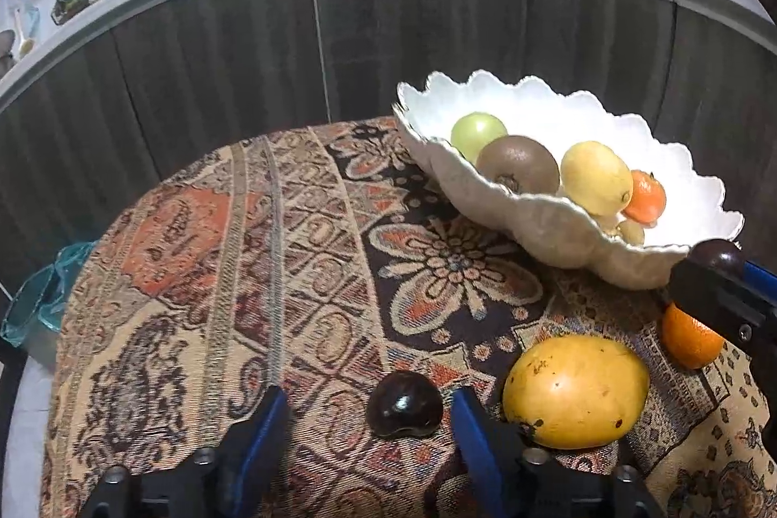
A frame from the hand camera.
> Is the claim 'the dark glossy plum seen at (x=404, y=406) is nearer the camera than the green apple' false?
No.
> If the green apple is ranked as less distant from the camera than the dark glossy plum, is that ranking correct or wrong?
Wrong.
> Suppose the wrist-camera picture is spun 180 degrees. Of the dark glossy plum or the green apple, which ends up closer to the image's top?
The dark glossy plum.
